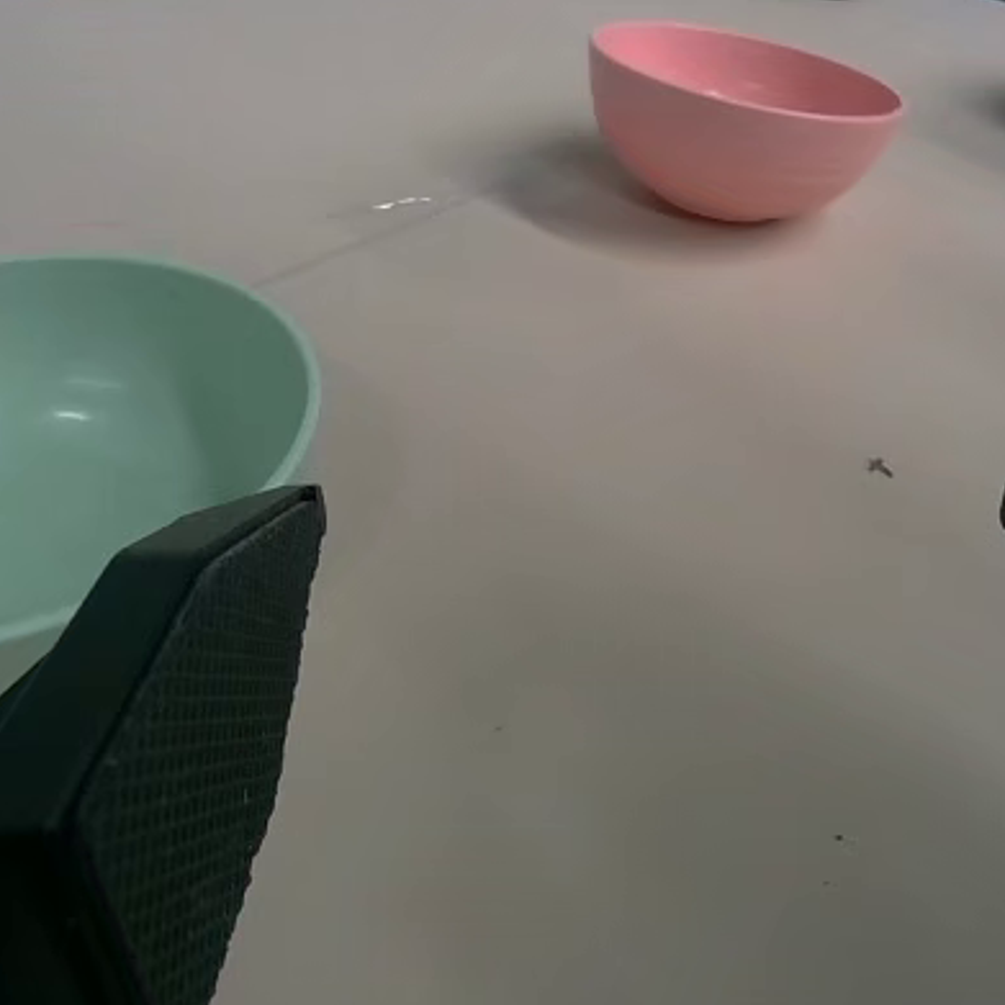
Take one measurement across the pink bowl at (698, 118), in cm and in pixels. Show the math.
True span ≈ 11.1 cm
Edge pixels: (591, 92), (873, 162)
Apparent span = √((873 - 591)² + (162 - 92)²) = 291 px
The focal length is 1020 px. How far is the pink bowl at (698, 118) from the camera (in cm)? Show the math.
Distance from the camera = focal length · true span / apparent span = 1020 · 11.1 / 291 = 38.9 cm
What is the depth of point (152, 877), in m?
0.063
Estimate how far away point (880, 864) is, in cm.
18.4
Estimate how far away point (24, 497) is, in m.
0.256
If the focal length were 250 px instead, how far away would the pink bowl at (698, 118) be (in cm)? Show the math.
Distance from the camera = focal length · true span / apparent span = 250 · 11.1 / 291 = 9.5 cm
